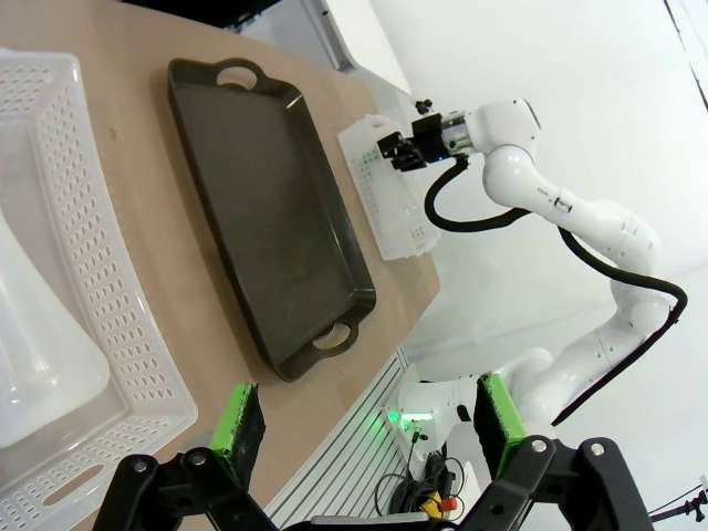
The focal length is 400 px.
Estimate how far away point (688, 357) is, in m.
1.284
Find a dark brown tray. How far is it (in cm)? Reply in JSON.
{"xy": [271, 199], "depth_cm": 51.6}
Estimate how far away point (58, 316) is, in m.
0.189
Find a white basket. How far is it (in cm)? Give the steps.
Location: (392, 198)
Edges: (362, 119), (414, 254)
Size in pixels = √((414 − 362)² + (254 − 119)²) = 145 px
Physical size ≈ 27.5 cm
Depth = focal length × physical size / size in pixels = 400 × 27.5 / 145 = 75.9 cm
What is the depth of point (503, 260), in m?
1.601
